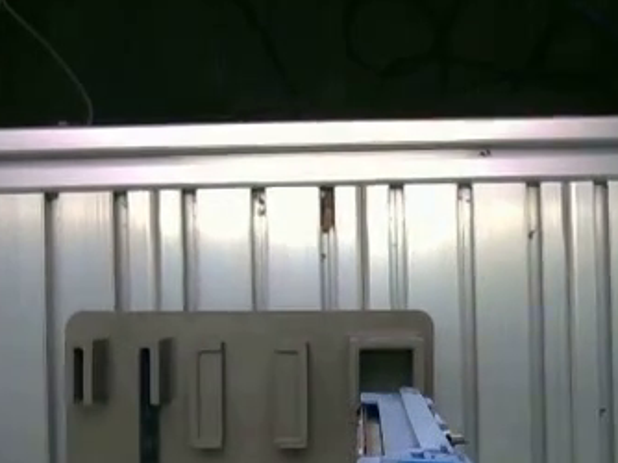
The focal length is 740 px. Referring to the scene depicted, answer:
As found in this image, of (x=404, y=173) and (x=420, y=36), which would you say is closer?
(x=404, y=173)

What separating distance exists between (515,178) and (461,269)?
0.06 meters

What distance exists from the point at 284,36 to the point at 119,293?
0.96 meters

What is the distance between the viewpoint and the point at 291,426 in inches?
15.85

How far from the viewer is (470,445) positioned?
0.41m

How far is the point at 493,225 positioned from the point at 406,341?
9.2cm

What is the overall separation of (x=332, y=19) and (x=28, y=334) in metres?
0.99

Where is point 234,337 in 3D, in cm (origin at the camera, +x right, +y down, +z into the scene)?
(-4.2, 6.1, 41.7)

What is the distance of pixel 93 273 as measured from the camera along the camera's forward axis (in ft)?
1.43

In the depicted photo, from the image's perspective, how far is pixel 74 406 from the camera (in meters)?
0.42

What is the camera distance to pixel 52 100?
4.373 ft

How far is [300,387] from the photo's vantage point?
402 mm

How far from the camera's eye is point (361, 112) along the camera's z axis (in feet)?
4.24

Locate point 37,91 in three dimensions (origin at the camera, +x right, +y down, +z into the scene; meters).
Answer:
(-0.468, -0.240, 1.336)

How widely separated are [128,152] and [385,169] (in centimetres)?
15.0

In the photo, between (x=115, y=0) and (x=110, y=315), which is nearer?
(x=110, y=315)

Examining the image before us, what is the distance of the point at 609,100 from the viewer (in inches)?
49.64

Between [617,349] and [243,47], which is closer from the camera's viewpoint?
[617,349]

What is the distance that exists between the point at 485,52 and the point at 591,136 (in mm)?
911

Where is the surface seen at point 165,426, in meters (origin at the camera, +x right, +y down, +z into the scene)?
(-0.080, 0.111, 0.416)

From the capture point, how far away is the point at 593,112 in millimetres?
1261
